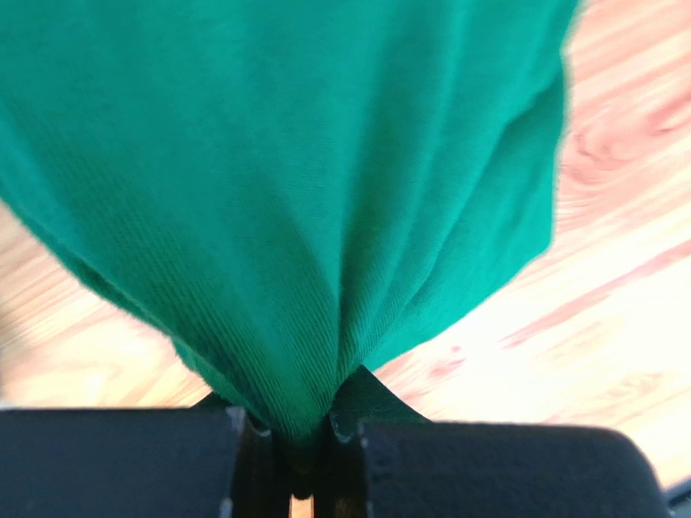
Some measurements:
If you measured straight from the point at x=330, y=385 to the point at x=329, y=362 with a ruler, what would you get? (in cm) Answer in JSON.
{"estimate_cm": 1.3}
Check whether the point at x=366, y=439 lies at a greater depth than the point at x=656, y=80. Answer in JSON.
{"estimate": false}
Out of the point at x=329, y=362 and the point at x=654, y=298, which is closer in? Answer in JSON.
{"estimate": "point at x=329, y=362"}
How far from the camera would you say the point at x=330, y=385 is? (in cm) Answer in JSON.
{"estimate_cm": 8.7}
which is deeper the point at x=676, y=331 or the point at x=651, y=208
Answer in JSON.
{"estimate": "point at x=676, y=331"}
Let me check the distance from the point at x=651, y=208 to the point at x=676, y=331. (in cm) Answer in JSON.
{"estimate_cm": 11.3}
